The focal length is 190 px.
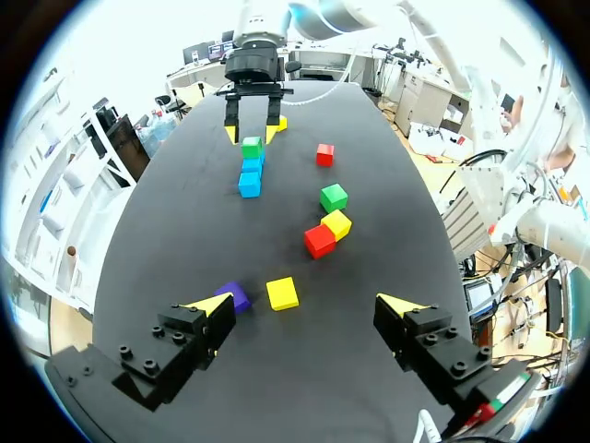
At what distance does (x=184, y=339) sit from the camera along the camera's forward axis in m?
0.056

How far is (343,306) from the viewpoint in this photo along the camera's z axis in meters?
0.225

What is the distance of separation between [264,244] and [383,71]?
286.9cm

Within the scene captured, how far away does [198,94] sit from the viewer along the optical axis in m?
1.392

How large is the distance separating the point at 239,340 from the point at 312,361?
0.306 ft

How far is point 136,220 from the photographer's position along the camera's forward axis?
293 millimetres

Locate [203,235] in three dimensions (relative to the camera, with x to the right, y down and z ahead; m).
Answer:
(-0.159, 0.016, 0.278)

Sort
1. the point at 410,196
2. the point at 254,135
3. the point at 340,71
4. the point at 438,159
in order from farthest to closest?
1. the point at 340,71
2. the point at 438,159
3. the point at 254,135
4. the point at 410,196

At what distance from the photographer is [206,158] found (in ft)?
1.259

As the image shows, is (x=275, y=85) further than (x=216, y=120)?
No

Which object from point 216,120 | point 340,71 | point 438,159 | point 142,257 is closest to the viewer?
point 142,257

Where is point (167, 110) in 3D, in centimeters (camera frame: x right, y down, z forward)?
(-159.0, -134.1, 153.5)

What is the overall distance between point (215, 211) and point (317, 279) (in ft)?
0.655

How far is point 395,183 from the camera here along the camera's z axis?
0.341 meters

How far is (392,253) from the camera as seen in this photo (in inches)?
10.39

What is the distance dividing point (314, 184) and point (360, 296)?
0.202 meters

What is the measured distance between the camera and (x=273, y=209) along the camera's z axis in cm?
30.5

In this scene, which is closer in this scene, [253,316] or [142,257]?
[253,316]

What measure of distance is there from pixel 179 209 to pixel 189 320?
0.312m

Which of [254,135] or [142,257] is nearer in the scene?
[142,257]

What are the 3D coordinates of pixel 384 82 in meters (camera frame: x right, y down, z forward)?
(1.114, -1.972, 1.967)

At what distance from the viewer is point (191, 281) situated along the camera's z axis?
237 mm

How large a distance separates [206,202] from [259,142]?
14.3 centimetres
